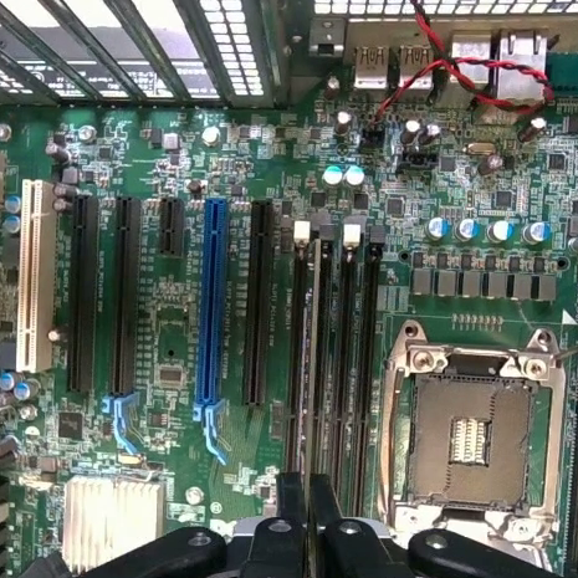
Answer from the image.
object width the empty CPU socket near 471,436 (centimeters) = 4.8
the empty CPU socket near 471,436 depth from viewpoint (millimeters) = 214
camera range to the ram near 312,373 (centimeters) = 21.6
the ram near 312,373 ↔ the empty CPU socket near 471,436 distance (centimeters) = 7.5
